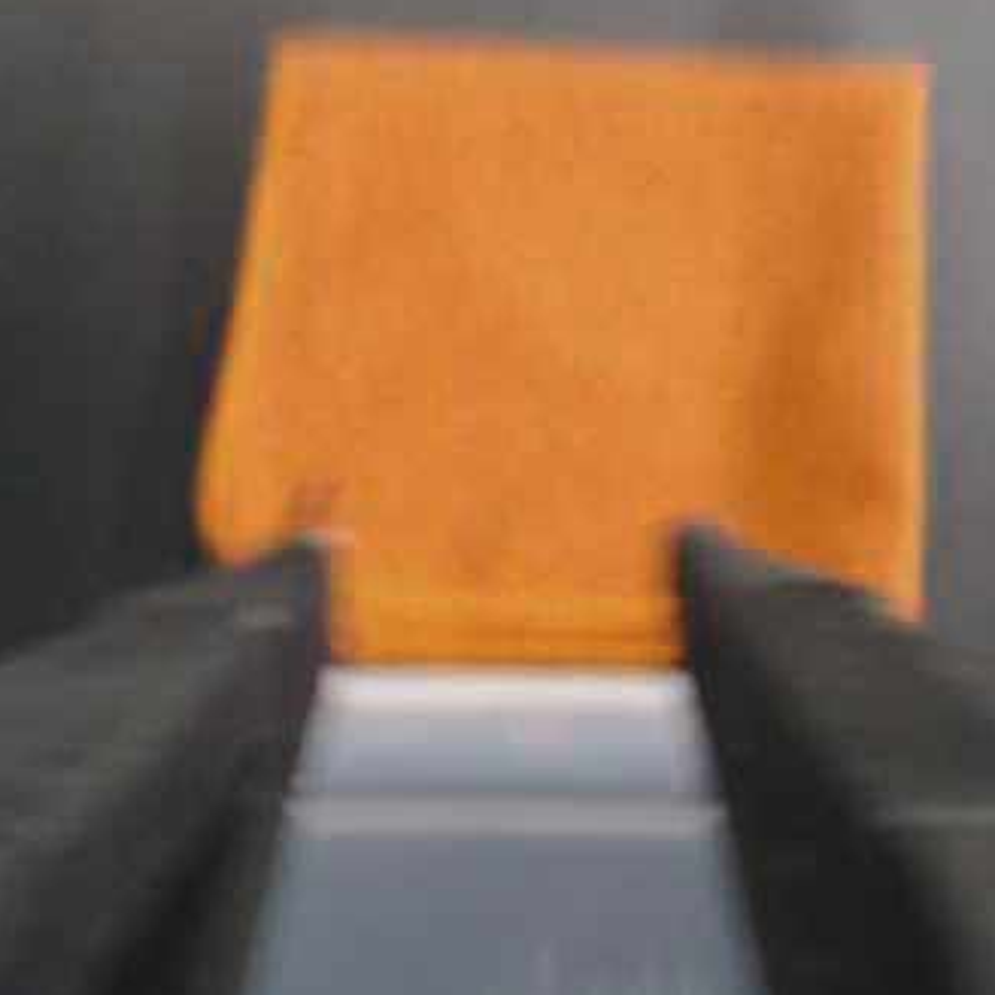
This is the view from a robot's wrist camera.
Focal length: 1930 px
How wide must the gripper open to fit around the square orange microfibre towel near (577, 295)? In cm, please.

Around 16.2 centimeters

